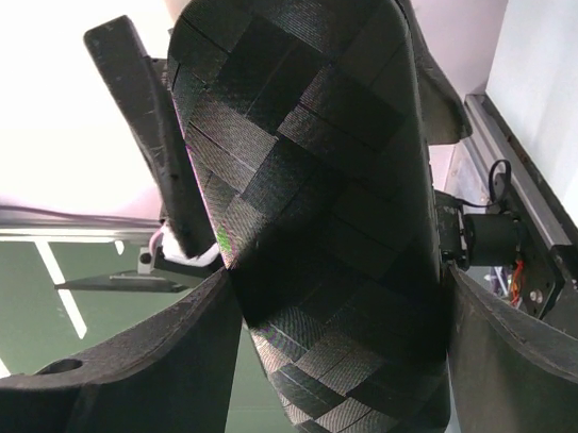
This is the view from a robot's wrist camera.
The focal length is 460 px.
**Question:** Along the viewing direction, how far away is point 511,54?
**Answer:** around 56 cm

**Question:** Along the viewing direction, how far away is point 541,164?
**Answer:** around 47 cm

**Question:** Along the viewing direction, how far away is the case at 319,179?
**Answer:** around 11 cm

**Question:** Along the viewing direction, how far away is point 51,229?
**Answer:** around 94 cm

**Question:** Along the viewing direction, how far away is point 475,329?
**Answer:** around 10 cm

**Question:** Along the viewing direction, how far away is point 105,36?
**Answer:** around 20 cm

